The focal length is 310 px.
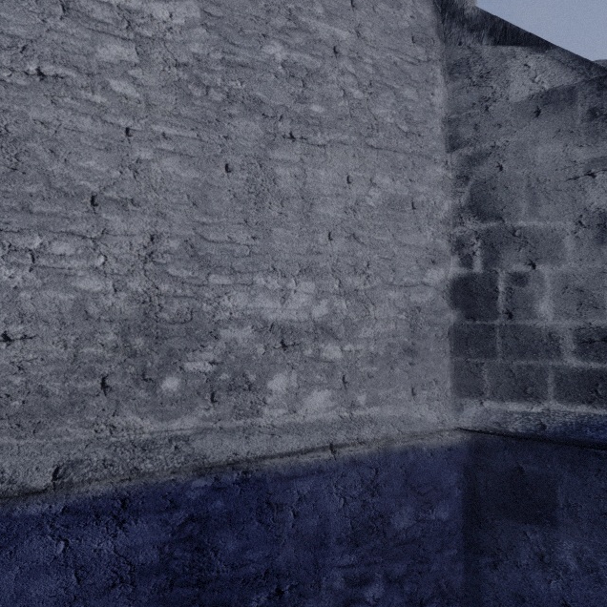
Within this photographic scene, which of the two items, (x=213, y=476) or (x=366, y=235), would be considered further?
(x=366, y=235)

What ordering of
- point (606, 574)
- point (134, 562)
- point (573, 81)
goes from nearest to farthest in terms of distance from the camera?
1. point (134, 562)
2. point (606, 574)
3. point (573, 81)

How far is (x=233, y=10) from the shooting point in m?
2.33

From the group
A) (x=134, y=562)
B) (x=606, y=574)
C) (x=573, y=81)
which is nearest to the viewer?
(x=134, y=562)

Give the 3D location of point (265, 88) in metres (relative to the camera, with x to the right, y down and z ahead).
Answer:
(-0.29, -1.66, 2.37)

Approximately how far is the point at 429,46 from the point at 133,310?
11.7ft

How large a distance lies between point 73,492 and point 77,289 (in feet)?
3.70

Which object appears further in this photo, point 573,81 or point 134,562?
point 573,81

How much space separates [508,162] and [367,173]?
1.28 metres

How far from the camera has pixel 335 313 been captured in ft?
7.87

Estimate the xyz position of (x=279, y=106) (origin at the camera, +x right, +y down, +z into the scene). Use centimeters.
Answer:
(-19, -154, 239)

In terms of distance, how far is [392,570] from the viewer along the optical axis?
2.24 m

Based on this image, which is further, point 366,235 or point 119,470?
point 366,235

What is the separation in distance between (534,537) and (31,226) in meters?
4.07

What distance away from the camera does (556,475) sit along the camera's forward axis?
2.28m

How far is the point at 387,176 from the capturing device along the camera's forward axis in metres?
2.67

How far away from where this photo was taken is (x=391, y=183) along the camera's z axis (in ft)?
8.79

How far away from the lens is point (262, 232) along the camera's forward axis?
2.26m

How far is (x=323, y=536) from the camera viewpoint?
6.75 feet

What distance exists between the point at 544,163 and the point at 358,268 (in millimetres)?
1832

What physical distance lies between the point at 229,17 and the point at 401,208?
6.49ft

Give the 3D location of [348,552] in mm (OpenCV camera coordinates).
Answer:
(315, 1731, 2122)

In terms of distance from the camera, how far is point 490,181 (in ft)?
9.05
